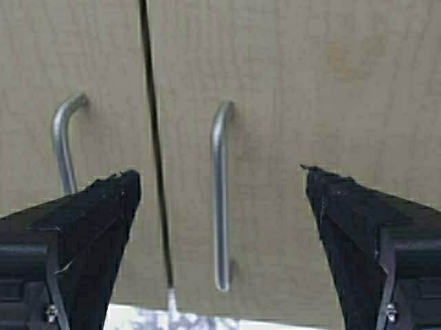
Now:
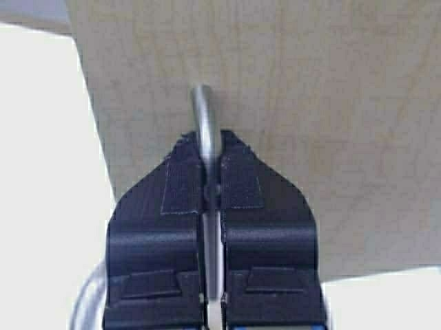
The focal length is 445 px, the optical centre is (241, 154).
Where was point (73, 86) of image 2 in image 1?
out of view
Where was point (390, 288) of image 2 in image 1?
out of view
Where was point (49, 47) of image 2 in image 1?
out of view
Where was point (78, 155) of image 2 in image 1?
out of view
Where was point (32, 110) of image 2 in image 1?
out of view
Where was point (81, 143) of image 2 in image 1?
out of view
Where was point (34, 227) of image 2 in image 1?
out of view
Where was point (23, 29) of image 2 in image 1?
out of view
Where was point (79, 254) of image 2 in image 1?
out of view
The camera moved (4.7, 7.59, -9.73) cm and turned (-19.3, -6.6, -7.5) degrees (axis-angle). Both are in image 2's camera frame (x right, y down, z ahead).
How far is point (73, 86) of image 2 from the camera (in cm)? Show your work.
Match in image 1: out of view, so can't triangulate
Depth by eye ≈ 84.1 cm
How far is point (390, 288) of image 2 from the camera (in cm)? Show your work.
Match in image 1: out of view, so can't triangulate
Depth by eye ≈ 57.7 cm
